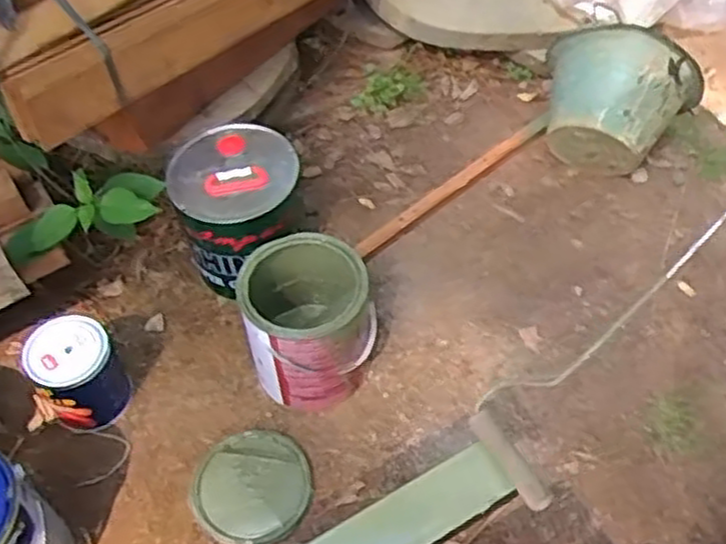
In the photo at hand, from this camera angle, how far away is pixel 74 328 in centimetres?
100.0

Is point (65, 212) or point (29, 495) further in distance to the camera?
point (65, 212)

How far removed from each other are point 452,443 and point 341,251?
30.3cm

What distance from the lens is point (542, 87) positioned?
1451 mm

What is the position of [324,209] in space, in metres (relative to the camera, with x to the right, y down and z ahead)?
(-0.063, -0.104, 1.284)

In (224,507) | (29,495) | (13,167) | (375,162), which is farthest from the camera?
(375,162)

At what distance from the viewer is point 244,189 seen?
107.2cm

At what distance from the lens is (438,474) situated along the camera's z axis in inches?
28.31

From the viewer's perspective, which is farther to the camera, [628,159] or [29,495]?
[628,159]

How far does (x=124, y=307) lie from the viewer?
3.938ft

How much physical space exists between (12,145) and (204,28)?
1.280 ft

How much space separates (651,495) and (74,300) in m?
0.882

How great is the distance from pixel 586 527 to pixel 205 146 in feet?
2.406

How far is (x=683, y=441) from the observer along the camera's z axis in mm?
1024

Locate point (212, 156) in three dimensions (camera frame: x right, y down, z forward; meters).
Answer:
(-0.216, -0.167, 1.110)

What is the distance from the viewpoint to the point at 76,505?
101.2 cm

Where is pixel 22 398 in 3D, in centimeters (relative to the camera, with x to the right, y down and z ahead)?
(-48.7, 18.1, 110.1)

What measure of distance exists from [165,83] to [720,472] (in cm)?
90.5

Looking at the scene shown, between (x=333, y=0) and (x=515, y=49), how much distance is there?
1.182 feet

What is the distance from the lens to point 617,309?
1160 millimetres

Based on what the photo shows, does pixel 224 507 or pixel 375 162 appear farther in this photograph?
pixel 375 162

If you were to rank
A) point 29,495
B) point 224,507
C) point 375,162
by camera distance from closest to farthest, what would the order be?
point 29,495
point 224,507
point 375,162

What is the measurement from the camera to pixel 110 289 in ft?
3.974
